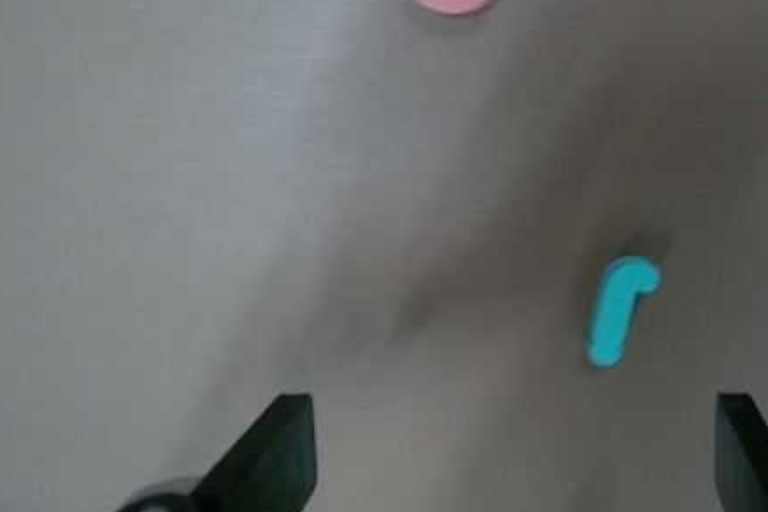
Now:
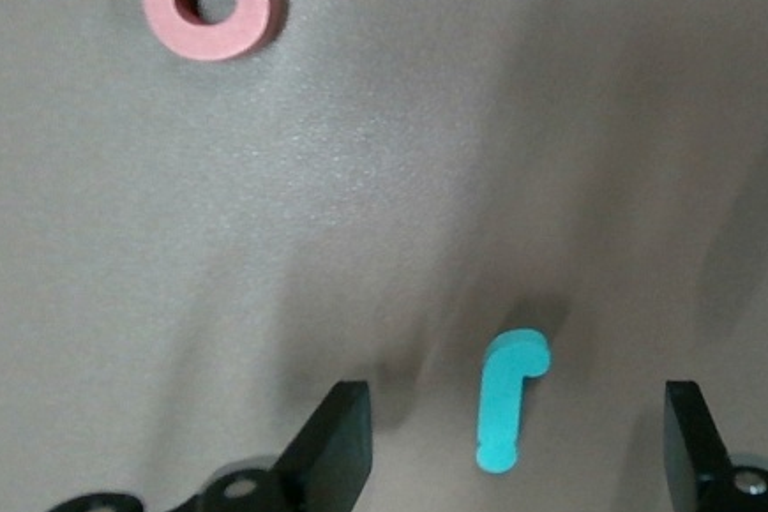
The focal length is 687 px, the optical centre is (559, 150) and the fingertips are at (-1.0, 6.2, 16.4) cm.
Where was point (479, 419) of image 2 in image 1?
[593, 321]
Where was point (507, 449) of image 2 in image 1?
[614, 347]
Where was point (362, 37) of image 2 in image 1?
[554, 12]
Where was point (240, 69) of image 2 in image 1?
[460, 23]
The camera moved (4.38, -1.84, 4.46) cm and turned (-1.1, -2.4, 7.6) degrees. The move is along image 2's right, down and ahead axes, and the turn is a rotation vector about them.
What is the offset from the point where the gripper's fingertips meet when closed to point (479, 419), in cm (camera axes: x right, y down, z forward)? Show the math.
In image 1: (593, 321)
Lens distortion: small
Corrected for the turn = (593, 321) rotated by (1.1, 2.4, -7.6) degrees = (643, 300)
Parallax in x = 643 - 479 = 164 px
Pixels from centre = 643 - 559 = 84 px
Depth = (focal length * move right - pixels from centre * move ahead) / parallax = (687 * 4.38 - 84 * 4.46) / 164 = (3009.06 - 374.64) / 164 = 2634.42 / 164 = 16.1 cm
Right of the camera = (x - centre x) * depth / focal length = (479 - 559) * 16.1 / 687 = -1.9 cm
Down from the camera = (y - centre y) * depth / focal length = (419 - 150) * 16.1 / 687 = 6.3 cm
Offset = (right, down, depth) - fingertips = (-1.9, 6.3, 16.1) - (-1.0, 6.2, 16.4) = (-0.9, 0.1, -0.3) cm
Is that point where the fingertips would close? yes
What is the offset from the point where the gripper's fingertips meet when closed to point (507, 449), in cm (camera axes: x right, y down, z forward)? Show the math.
In image 1: (614, 347)
Lens distortion: small
Corrected for the turn = (614, 347) rotated by (1.1, 2.4, -7.6) degrees = (667, 323)
Parallax in x = 667 - 507 = 160 px
Pixels from centre = 667 - 559 = 108 px
Depth = (focal length * move right - pixels from centre * move ahead) / parallax = (687 * 4.38 - 108 * 4.46) / 160 = (3009.06 - 481.68) / 160 = 2527.38 / 160 = 15.8 cm
Right of the camera = (x - centre x) * depth / focal length = (507 - 559) * 15.8 / 687 = -1.2 cm
Down from the camera = (y - centre y) * depth / focal length = (449 - 150) * 15.8 / 687 = 6.9 cm
Offset = (right, down, depth) - fingertips = (-1.2, 6.9, 15.8) - (-1.0, 6.2, 16.4) = (-0.2, 0.7, -0.6) cm
Is that point where the fingertips would close? yes
